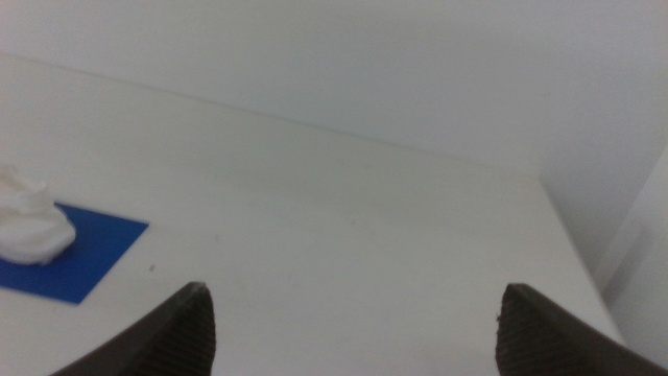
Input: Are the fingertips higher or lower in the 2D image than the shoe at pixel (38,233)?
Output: lower
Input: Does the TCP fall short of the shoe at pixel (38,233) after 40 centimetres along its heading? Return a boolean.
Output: false
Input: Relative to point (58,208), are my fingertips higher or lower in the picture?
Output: lower
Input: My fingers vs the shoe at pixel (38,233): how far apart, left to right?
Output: 21.6 centimetres left
